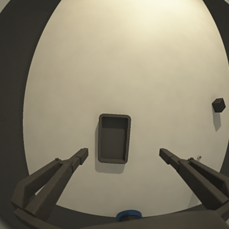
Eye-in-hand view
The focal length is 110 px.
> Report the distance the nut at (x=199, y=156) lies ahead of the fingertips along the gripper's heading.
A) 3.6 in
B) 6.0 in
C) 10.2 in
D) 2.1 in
A)
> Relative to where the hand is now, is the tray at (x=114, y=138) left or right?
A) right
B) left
B)
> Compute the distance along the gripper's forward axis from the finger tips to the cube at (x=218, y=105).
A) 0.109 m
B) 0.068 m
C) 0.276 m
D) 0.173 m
B)
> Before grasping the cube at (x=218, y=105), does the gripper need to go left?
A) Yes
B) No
B)
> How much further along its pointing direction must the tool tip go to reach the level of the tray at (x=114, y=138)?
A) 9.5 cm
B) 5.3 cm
A)
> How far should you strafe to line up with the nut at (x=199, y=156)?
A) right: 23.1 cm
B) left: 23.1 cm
A)
